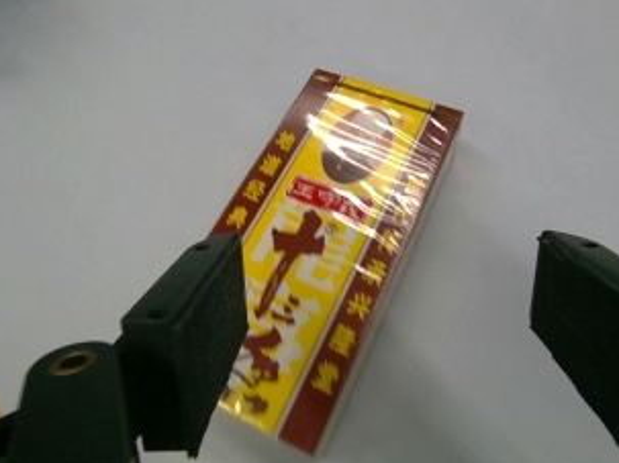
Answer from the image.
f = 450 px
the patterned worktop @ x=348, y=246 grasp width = No patterned worktop in this image
